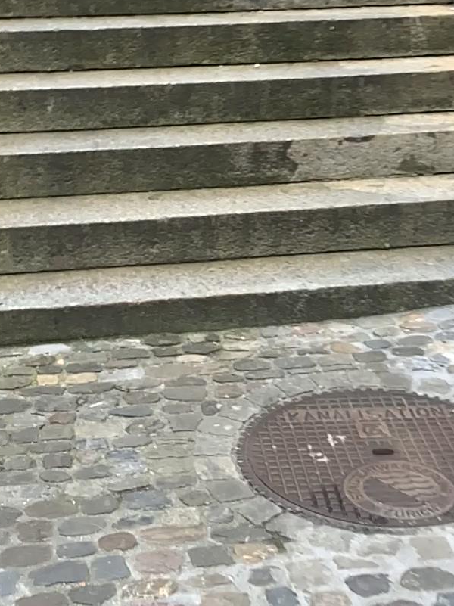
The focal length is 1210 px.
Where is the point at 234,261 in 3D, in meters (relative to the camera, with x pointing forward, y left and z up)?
(3.94, -0.02, 0.13)

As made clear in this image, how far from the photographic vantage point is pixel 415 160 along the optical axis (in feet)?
14.6

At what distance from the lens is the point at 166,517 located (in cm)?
279

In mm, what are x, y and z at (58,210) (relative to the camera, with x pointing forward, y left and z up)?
(4079, 572, 313)

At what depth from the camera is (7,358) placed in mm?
3539

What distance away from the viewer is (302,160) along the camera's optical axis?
4.38 meters

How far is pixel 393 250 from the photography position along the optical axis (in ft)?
13.2

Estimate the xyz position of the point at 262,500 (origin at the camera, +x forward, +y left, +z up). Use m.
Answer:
(2.87, -0.08, -0.46)

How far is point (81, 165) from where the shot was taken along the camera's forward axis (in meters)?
4.25

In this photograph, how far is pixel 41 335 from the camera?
12.0 feet

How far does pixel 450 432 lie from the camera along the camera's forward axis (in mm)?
3151

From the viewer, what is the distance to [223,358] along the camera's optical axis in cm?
358
